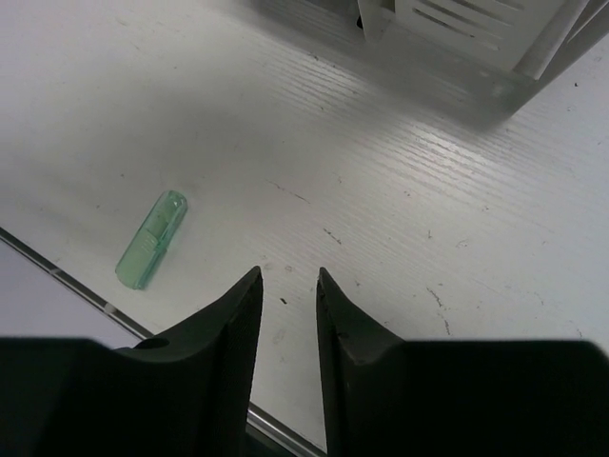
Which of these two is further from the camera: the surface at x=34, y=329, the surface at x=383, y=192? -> The surface at x=34, y=329.
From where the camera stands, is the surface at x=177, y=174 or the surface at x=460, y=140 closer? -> The surface at x=460, y=140.
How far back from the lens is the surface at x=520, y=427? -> Approximately 2.9 centimeters.
